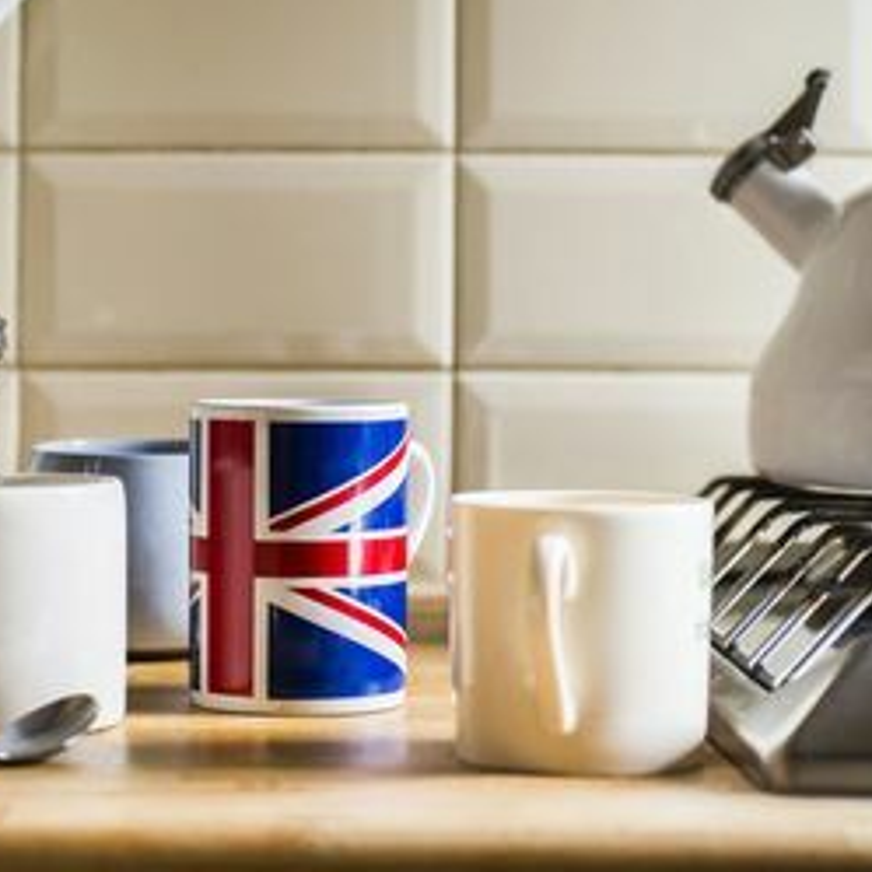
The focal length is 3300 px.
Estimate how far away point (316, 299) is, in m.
1.407
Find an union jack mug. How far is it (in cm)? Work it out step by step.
Pixel: (302, 555)
Edge pixels: (288, 712), (316, 400)
Apparent size = √((316 − 288)² + (712 − 400)²) = 313 px
Real size ≈ 10.5 cm
Depth = focal length × real size / apparent size = 3300 × 10.5 / 313 = 110.7 cm
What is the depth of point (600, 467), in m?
1.411
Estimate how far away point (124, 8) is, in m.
1.406
